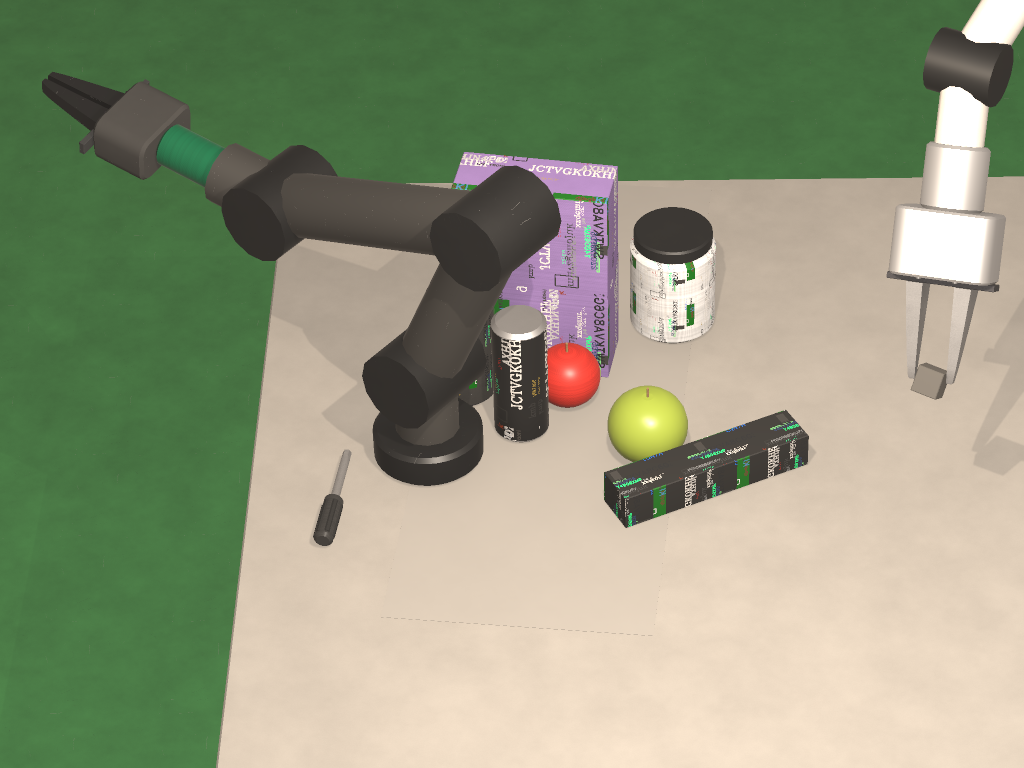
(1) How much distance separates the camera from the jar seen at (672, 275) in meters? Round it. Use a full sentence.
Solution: The camera depth at the jar seen at (672, 275) is 3.2 metres.
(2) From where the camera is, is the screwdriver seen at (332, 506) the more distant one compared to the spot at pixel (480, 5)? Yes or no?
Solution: No.
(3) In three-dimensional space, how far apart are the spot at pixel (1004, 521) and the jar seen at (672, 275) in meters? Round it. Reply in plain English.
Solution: Straight-line distance, the spot at pixel (1004, 521) to the jar seen at (672, 275): 0.4 metres.
